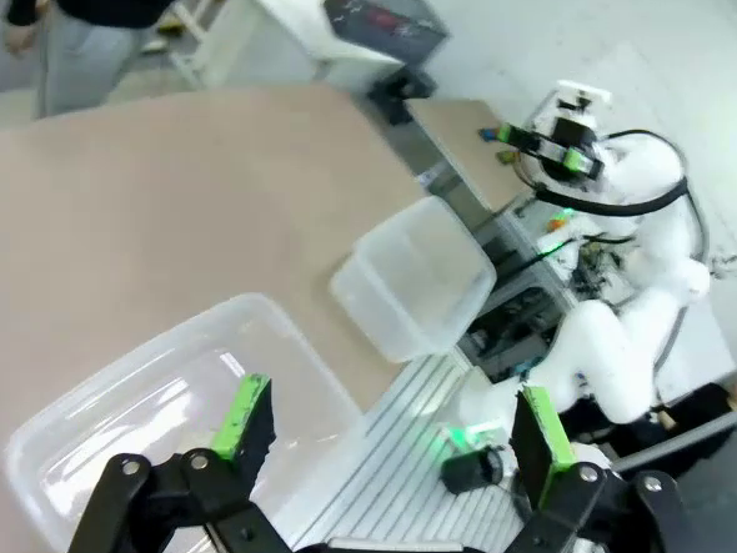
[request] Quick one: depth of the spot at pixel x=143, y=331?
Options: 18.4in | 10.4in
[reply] 18.4in
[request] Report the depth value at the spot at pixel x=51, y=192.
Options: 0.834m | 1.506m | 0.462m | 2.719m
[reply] 0.462m
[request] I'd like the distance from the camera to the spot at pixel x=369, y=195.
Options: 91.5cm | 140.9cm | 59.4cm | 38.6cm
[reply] 91.5cm
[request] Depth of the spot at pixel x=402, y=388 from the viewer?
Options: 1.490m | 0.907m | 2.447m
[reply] 0.907m
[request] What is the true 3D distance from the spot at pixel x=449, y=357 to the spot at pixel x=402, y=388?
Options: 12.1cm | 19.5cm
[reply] 19.5cm
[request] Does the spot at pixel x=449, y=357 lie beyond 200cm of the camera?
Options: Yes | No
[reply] No
